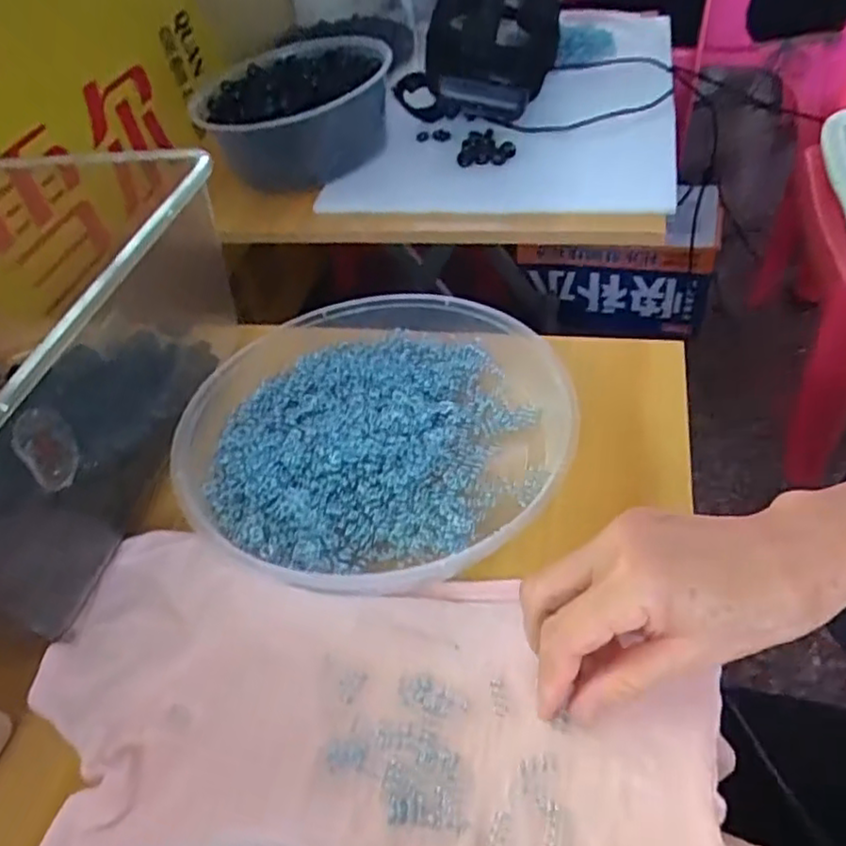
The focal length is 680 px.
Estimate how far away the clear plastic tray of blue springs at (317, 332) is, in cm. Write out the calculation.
Endpoints: (170, 447), (576, 447)
True size ≈ 24.9 cm
Apparent size = 576 - 170 = 406 px
Distance from the camera = focal length * true size / apparent size = 680 * 24.9 / 406 = 41.7 cm
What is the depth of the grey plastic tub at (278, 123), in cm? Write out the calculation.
Endpoints: (189, 113), (385, 113)
True size ≈ 24.0 cm
Apparent size = 385 - 189 = 196 px
Distance from the camera = focal length * true size / apparent size = 680 * 24.0 / 196 = 83.3 cm
